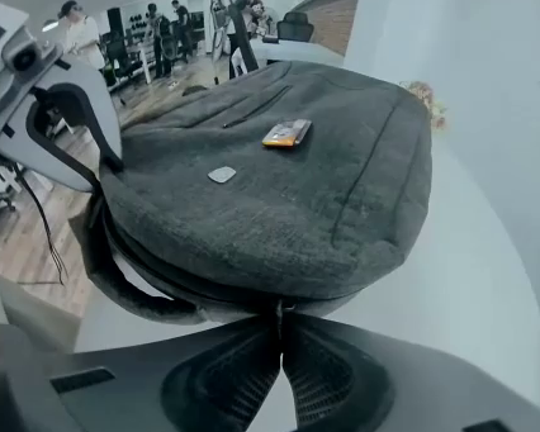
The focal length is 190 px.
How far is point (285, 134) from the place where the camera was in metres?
0.19

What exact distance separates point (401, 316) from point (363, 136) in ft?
0.60

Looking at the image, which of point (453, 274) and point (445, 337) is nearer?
point (445, 337)

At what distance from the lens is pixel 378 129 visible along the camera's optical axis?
175 millimetres

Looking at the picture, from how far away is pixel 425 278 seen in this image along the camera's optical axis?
0.16 m

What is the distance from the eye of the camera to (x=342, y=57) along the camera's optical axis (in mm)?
1170

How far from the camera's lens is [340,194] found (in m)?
0.14

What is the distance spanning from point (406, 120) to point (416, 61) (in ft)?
2.45

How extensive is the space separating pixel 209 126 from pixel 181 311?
0.19 meters

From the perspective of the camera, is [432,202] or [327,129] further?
[432,202]

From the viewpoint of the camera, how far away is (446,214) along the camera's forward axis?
216 millimetres

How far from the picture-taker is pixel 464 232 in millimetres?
196

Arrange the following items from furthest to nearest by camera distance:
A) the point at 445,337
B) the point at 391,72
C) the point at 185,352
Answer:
1. the point at 391,72
2. the point at 445,337
3. the point at 185,352

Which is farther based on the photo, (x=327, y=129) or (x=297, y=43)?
(x=297, y=43)

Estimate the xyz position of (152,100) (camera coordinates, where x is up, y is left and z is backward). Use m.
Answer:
(1.620, 1.676, -2.277)

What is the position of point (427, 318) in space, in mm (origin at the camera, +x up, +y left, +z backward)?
(-103, -155, -139)

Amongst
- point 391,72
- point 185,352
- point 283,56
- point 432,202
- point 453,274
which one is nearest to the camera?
point 185,352

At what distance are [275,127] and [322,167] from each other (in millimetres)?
85

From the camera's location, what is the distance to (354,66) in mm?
777

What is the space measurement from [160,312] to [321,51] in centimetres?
192.9

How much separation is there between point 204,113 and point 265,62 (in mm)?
1417

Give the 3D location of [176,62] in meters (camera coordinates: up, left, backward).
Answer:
(3.338, 2.093, -3.363)

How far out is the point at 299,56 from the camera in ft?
3.73
